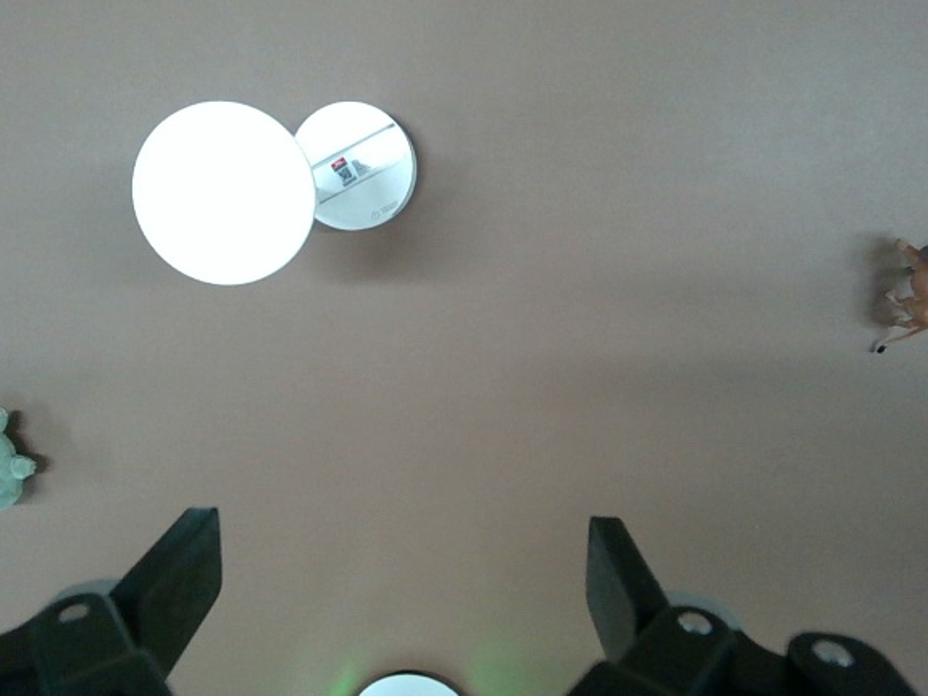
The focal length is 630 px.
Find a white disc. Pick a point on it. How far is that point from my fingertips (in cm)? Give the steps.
Where the fingertips would meet: pixel (404, 552), depth ≈ 16.4 cm
White disc: pixel (221, 188), depth ≈ 40.3 cm
Forward = object depth − fingertip depth = 40.3 − 16.4 = 23.9 cm
Right of the fingertips ≈ -13.3 cm
Down from the fingertips ≈ -14.4 cm
Total distance = √(forward² + right² + down²) = √(23.9² + (-13.3)² + (-14.4)²) = 30.9 cm
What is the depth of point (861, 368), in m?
0.62
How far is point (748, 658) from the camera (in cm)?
10.3
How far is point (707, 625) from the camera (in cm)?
10.4
